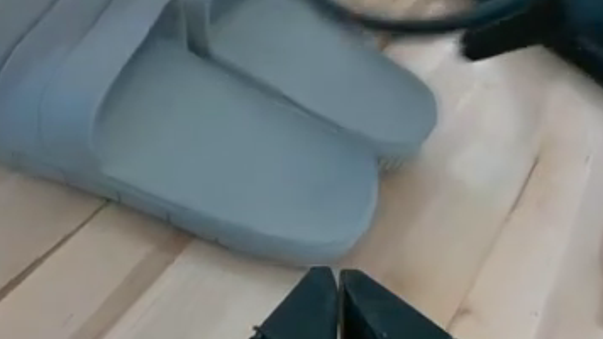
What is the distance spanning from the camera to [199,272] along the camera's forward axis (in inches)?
10.69

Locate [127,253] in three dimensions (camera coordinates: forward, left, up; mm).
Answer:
(264, 85, -41)

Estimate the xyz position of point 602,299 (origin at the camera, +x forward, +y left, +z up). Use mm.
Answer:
(350, -192, -83)

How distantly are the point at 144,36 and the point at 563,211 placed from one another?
0.30 metres

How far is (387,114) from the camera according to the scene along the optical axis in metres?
0.33

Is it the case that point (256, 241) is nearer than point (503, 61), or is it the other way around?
point (256, 241)

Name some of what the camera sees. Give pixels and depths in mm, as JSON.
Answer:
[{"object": "grey slides", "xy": [148, 105], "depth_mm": 282}]

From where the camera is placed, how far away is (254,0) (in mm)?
341

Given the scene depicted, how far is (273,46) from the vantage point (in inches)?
13.18

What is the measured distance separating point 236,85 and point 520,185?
0.692 feet

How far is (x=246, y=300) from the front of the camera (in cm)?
27.2

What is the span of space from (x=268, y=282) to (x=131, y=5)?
15.7 centimetres

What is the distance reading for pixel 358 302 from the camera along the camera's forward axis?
86 millimetres

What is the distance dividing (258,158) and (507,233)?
0.17 m

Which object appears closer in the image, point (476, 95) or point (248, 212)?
point (248, 212)

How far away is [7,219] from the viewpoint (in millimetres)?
253

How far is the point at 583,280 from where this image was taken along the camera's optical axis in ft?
1.16
